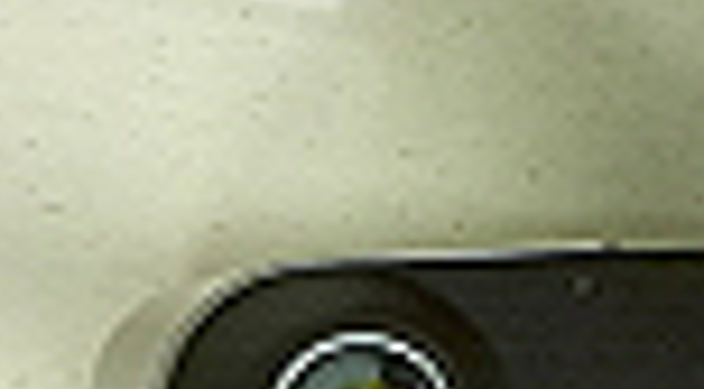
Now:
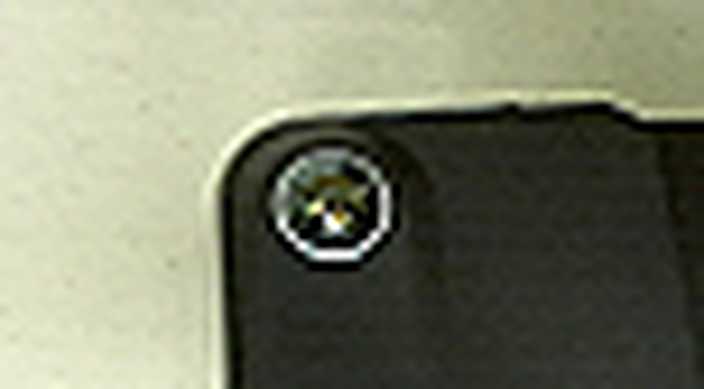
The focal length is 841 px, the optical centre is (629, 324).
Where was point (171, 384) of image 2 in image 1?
out of view
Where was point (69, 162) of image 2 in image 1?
out of view
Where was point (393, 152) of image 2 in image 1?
[455, 327]
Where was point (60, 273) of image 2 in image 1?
out of view
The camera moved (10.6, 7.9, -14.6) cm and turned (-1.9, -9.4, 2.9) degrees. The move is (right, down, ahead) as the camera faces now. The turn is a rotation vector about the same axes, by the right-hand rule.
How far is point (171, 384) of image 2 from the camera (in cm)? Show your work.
Match in image 1: out of view, so can't triangulate
Depth ≈ 63.1 cm
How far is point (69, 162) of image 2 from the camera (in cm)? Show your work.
Match in image 1: out of view, so can't triangulate
Depth ≈ 64.0 cm
